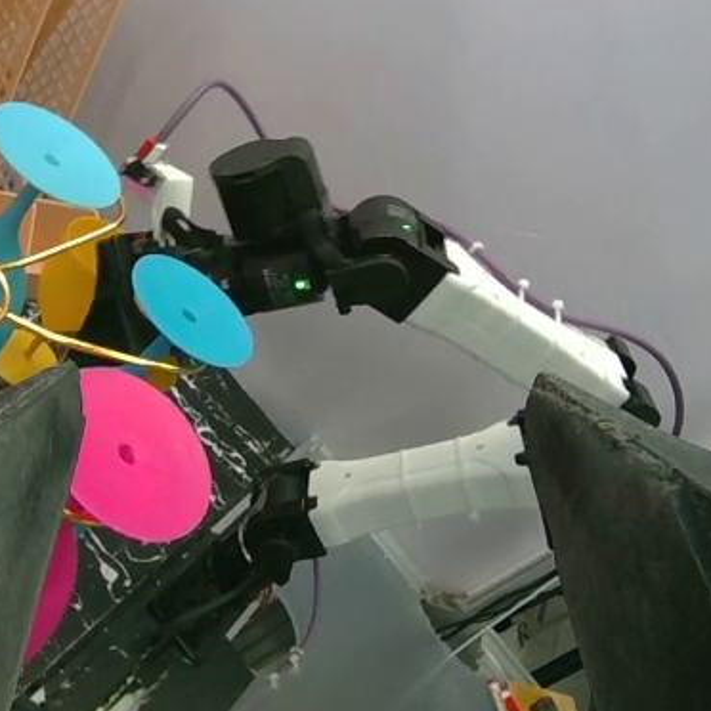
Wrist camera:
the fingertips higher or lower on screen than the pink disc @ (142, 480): higher
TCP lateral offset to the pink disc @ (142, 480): left 6.1 cm
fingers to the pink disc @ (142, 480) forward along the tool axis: 4.5 cm
